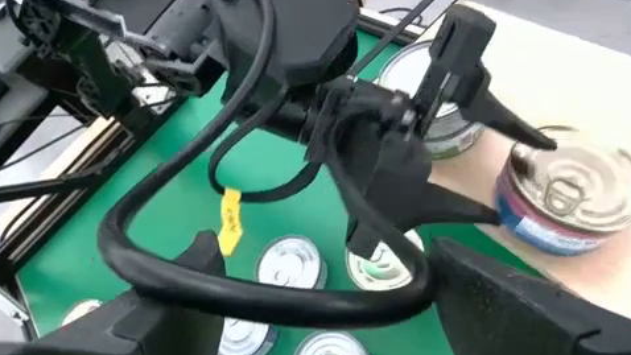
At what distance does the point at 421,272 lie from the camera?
99 mm

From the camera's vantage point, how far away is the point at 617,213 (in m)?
0.281

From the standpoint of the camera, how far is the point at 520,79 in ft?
1.327

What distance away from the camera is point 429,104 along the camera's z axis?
283 mm

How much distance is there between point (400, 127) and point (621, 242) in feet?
0.640

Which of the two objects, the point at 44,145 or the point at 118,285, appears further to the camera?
the point at 44,145

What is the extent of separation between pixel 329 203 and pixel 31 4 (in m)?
0.403

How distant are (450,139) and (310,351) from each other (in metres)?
0.265

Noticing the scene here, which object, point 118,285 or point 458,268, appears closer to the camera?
point 458,268

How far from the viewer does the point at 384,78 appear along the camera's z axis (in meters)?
0.381

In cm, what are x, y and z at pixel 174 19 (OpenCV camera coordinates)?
(-9.3, -10.4, 27.8)

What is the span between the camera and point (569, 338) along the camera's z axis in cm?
6.3

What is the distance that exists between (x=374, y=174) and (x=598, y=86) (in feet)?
0.843

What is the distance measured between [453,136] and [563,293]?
30.3 centimetres

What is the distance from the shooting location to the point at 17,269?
735 millimetres

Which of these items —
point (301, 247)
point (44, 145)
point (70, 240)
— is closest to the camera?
point (301, 247)

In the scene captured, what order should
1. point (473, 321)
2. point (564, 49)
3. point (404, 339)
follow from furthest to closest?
point (404, 339), point (564, 49), point (473, 321)

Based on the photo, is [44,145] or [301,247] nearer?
[301,247]

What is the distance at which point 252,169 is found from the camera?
0.665 m

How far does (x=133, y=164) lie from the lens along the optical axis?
30.36 inches

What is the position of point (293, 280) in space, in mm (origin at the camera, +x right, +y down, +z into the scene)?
(-27, 123, 511)

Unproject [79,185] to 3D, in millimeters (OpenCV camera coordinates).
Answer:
(-423, 14, 742)

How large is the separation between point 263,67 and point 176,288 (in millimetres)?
156
